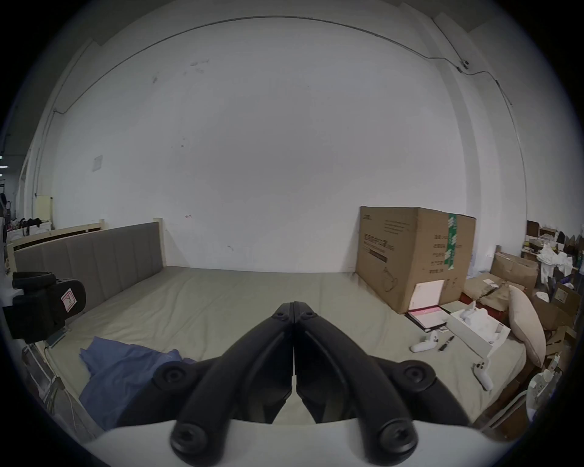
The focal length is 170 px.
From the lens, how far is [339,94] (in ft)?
3.353

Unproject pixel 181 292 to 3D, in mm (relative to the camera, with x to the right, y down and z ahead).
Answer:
(-586, 311, 766)

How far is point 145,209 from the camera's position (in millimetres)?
1082

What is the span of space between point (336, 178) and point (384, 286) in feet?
2.483

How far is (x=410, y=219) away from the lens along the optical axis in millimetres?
639

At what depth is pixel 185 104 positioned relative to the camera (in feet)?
3.214

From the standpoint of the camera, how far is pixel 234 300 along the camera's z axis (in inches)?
30.16

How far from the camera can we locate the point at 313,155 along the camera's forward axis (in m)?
1.093

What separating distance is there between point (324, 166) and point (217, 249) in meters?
0.943

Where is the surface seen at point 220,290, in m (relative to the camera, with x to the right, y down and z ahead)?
(-0.383, 0.307, 0.850)

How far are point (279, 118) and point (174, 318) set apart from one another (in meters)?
1.323

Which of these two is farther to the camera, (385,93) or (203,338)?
(385,93)

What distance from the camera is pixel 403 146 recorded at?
1084 millimetres

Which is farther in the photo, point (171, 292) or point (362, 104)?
point (362, 104)

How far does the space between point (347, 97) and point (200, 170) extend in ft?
4.075

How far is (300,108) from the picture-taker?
1036 mm

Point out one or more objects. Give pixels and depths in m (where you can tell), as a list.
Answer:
- crumpled blue shirt [119,375]
- grey headboard [103,259]
- olive-green bed sheet [221,304]: 0.714 m

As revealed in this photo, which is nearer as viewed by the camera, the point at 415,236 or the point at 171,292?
the point at 415,236
